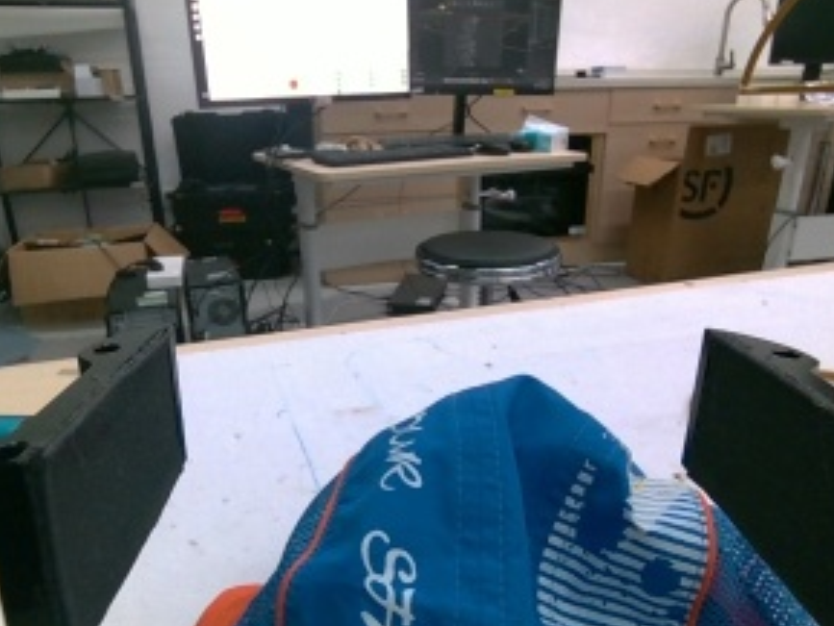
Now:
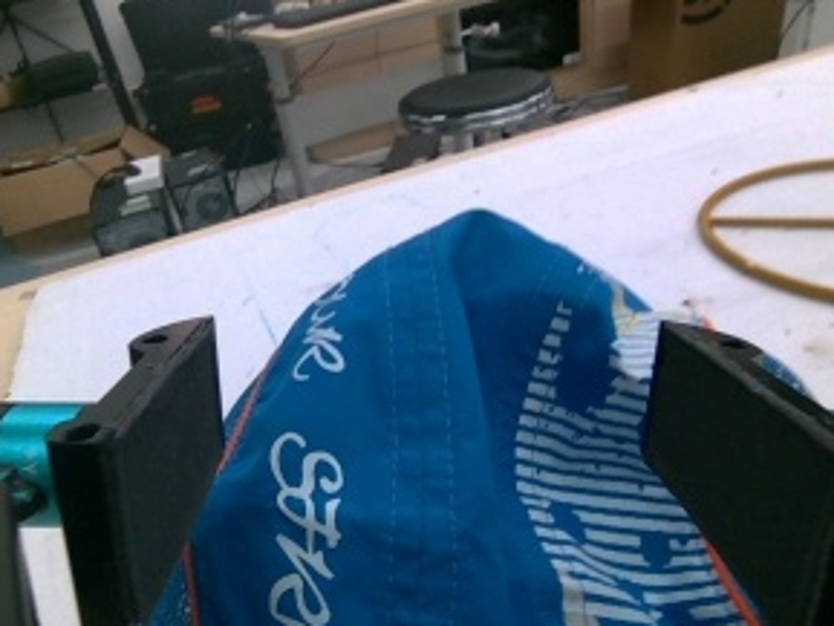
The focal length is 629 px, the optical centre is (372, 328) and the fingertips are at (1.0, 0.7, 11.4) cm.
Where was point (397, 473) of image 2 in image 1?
[460, 575]
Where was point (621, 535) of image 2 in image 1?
out of view
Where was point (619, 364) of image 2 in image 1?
[630, 517]
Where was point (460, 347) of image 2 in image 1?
[511, 483]
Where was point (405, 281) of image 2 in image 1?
[471, 424]
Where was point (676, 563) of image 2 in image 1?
out of view
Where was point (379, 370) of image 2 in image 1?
[449, 492]
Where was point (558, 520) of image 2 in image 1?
out of view
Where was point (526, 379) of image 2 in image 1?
[553, 518]
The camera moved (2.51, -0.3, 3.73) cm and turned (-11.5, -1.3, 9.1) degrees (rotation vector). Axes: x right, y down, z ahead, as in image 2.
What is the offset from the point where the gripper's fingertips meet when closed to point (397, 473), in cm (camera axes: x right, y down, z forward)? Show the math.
Same point in image 1: (460, 575)
Lens distortion: small
Without the rotation = (460, 575) rotated by (11.5, 1.3, -9.1) degrees = (496, 422)
Shift in x = 496 − 397 = 99 px
Pixels from centre = 496 − 372 = 124 px
Depth = (focal length × move right − pixels from centre × move ahead) ÷ shift = (629 × 2.51 − 124 × 3.73) ÷ 99 = (1578.79 − 462.52) ÷ 99 = 1116.27 ÷ 99 = 11.3 cm
Right of the camera = (x − centre x) × depth ÷ focal length = (397 − 372) × 11.3 ÷ 629 = 0.4 cm
Down from the camera = (y − centre y) × depth ÷ focal length = (473 − 328) × 11.3 ÷ 629 = 2.6 cm
From the fingertips = (right, down, depth) − fingertips = (0.4, 2.6, 11.3) − (1.0, 0.7, 11.4) = (-0.6, 1.9, -0.1) cm
Between the fingers? maybe
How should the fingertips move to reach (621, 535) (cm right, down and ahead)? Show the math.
Same point in image 1: out of view, so can't triangulate
Depth ≈ 14.4 cm
Right of the camera = (x − centre x) × depth ÷ focal length = (621 − 372) × 14.4 ÷ 629 = 5.7 cm
Down from the camera = (y − centre y) × depth ÷ focal length = (535 − 328) × 14.4 ÷ 629 = 4.7 cm
From the fingertips = (right, down, depth) − fingertips = (5.7, 4.7, 14.4) − (1.0, 0.7, 11.4) = (4.7, 4.0, 3.0) cm
Between the fingers? no
